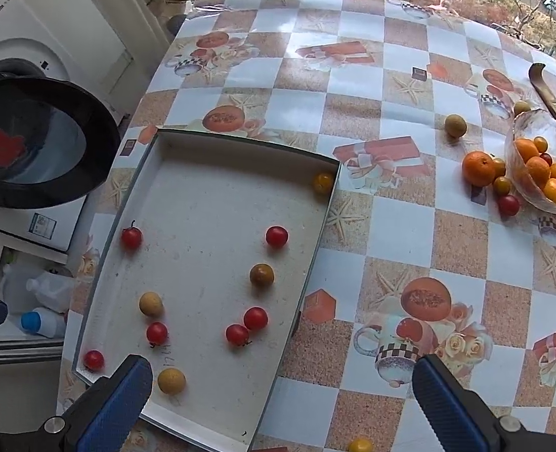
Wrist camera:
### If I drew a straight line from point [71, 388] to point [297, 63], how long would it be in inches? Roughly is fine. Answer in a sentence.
It comes to 20 inches.

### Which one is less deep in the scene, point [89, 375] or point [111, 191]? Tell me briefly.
Looks like point [89, 375].

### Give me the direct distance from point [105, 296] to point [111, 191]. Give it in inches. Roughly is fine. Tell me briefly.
~5 inches

